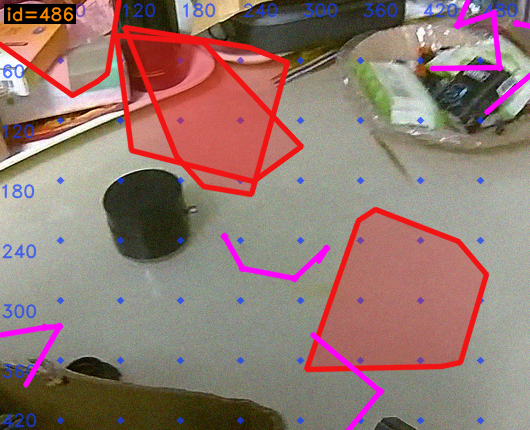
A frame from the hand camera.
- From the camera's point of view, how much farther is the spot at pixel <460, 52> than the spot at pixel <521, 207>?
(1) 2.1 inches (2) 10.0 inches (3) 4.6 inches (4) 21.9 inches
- 3
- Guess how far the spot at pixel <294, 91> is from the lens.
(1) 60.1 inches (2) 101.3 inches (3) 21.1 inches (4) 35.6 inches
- 3
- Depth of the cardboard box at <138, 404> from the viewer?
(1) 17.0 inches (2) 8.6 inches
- 2
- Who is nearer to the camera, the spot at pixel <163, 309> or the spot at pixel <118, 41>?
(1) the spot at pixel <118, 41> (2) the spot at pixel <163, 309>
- 2
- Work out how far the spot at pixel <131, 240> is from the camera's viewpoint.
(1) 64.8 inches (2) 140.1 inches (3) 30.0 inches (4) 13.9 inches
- 4
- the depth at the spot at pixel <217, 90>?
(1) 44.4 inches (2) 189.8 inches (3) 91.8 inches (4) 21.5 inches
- 4
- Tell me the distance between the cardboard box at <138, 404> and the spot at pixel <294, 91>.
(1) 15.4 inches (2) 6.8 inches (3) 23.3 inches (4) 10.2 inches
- 1
